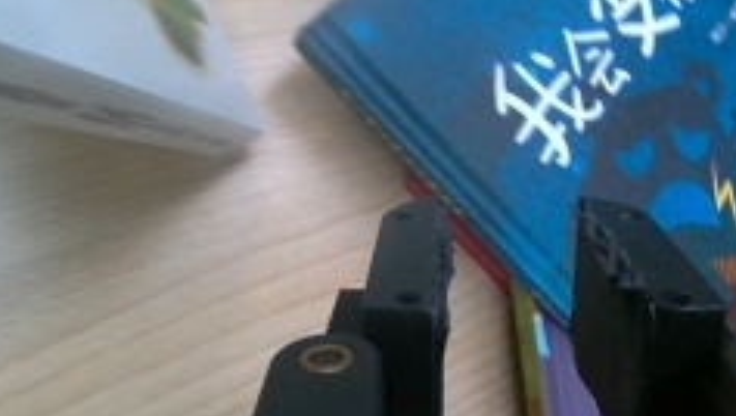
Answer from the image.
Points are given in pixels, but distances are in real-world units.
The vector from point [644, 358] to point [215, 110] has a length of 5 inches.
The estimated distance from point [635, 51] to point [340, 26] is 4 inches.
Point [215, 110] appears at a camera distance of 6 inches.
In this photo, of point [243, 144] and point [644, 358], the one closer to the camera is point [644, 358].
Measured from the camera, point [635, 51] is 8 inches away.
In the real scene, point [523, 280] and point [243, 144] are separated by 3 inches, point to point.
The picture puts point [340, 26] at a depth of 7 inches.
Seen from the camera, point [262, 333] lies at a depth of 7 inches.
